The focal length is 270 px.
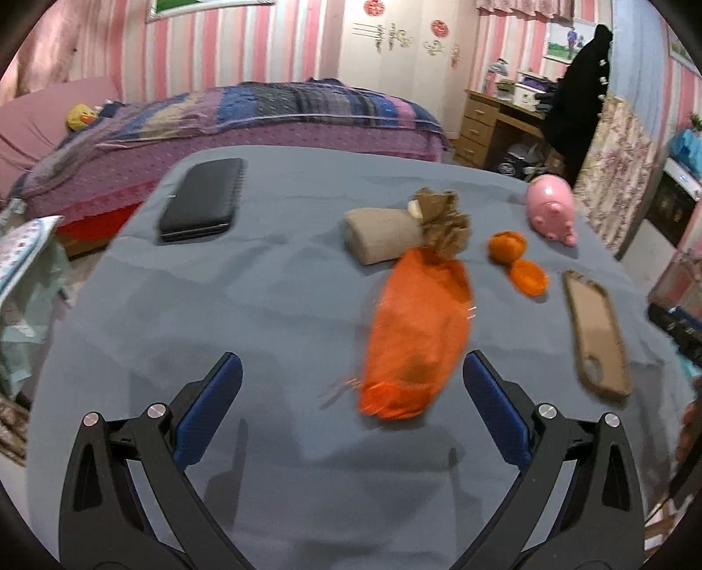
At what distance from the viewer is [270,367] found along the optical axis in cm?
14.0

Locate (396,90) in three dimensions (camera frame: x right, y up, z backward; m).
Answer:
(0.444, 1.853, -2.170)

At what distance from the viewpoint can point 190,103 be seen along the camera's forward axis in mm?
952

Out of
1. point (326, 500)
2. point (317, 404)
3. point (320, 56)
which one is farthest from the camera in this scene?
point (320, 56)

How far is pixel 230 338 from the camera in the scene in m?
0.149

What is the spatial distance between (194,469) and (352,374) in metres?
0.102

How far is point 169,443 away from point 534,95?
2434 millimetres

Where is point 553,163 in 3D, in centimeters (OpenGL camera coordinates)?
(146.4, 83.1, -141.8)

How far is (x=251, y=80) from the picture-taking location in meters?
2.104

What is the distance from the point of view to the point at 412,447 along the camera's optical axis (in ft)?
0.378

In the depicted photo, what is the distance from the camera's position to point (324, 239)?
0.227 meters

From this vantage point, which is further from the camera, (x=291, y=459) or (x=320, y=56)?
(x=320, y=56)

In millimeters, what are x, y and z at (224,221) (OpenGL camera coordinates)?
(-112, 51, -219)

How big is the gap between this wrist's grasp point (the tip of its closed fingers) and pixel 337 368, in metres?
0.022

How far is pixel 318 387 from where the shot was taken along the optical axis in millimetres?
136

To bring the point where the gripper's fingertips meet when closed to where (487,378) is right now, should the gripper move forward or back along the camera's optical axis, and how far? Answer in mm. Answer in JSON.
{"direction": "back", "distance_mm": 45}

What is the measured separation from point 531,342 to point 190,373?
23.1 cm

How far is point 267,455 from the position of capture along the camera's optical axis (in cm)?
10.5

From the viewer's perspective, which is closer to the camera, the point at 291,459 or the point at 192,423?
the point at 192,423

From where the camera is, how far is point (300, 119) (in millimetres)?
893

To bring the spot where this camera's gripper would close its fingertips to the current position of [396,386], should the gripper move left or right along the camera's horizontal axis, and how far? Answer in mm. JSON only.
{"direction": "right", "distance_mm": 23}

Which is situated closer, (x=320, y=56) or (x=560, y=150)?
(x=560, y=150)

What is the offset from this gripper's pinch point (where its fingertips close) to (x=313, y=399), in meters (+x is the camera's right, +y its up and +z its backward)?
(-0.019, -0.028, 0.000)

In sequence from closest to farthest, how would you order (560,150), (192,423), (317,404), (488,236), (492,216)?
(192,423) < (317,404) < (488,236) < (492,216) < (560,150)

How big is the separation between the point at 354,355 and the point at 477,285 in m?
0.122

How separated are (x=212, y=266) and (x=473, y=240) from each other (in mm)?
243

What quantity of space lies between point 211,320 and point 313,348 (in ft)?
0.228
